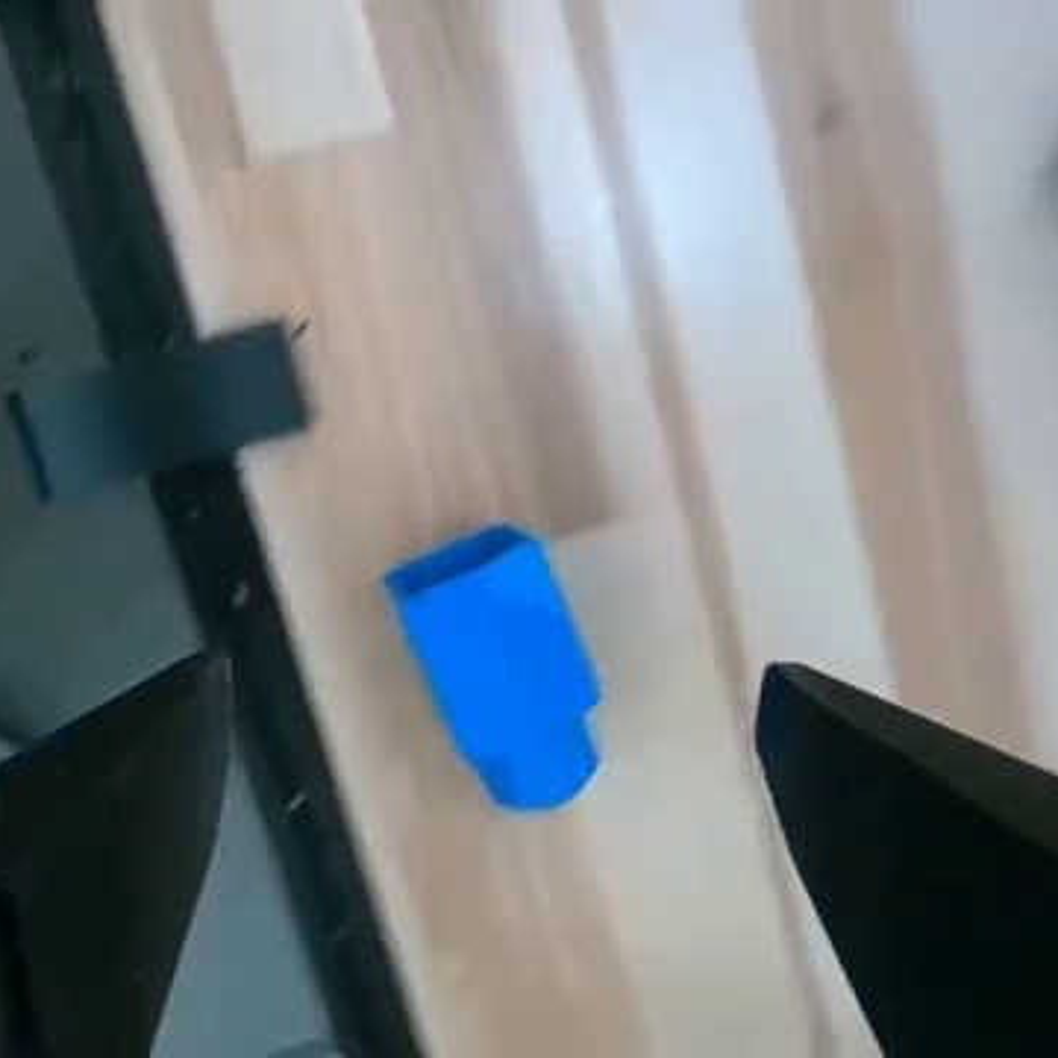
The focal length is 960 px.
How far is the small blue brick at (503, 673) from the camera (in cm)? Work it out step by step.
Physical size ≈ 3.3 cm
Opposite edges: (437, 702), (583, 640)
Apparent size = √((583 − 437)² + (702 − 640)²) = 159 px
Distance = focal length × physical size / apparent size = 960 × 3.3 / 159 = 19.9 cm
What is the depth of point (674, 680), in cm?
23.4
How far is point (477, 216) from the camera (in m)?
0.215
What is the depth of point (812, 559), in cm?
23.6
